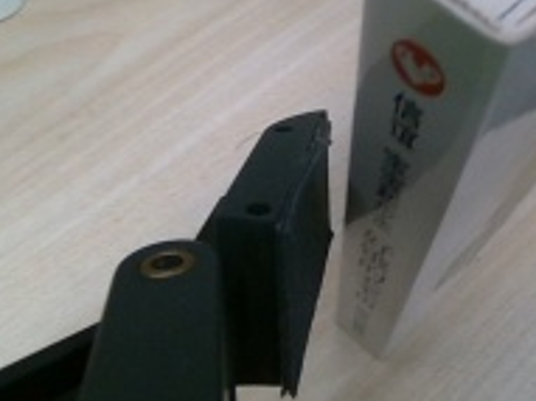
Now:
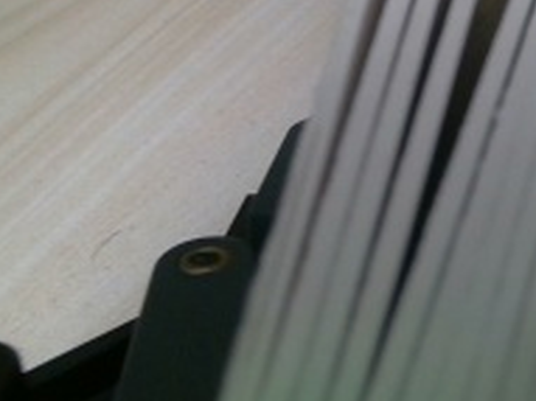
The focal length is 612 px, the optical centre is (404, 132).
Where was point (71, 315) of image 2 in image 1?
[217, 190]
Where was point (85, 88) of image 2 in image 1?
[238, 16]
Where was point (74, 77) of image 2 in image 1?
[229, 6]
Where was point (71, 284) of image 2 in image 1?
[218, 167]
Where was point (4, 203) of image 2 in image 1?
[168, 96]
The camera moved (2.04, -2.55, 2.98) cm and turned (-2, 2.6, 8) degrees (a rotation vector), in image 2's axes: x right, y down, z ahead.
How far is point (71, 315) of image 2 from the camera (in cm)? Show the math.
Match in image 1: (217, 190)
Lens distortion: small
With the camera's turn undone = (217, 190) rotated by (2, -2.6, -8) degrees = (196, 197)
Parallax in x = 196 - 71 = 125 px
Pixels from centre = 196 - 404 = -208 px
Depth = (focal length * move right - pixels from centre * move ahead) / parallax = (612 * 2.04 - (-208) * 2.98) / 125 = (1248.48 - (-619.84)) / 125 = 1868.32 / 125 = 14.9 cm
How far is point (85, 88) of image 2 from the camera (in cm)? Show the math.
Match in image 1: (238, 16)
Lens distortion: small
With the camera's turn undone = (238, 16) rotated by (2, -2.6, -8) degrees = (190, 19)
Parallax in x = 190 - 85 = 105 px
Pixels from centre = 190 - 404 = -214 px
Depth = (focal length * move right - pixels from centre * move ahead) / parallax = (612 * 2.04 - (-214) * 2.98) / 105 = (1248.48 - (-637.72)) / 105 = 1886.2 / 105 = 18.0 cm
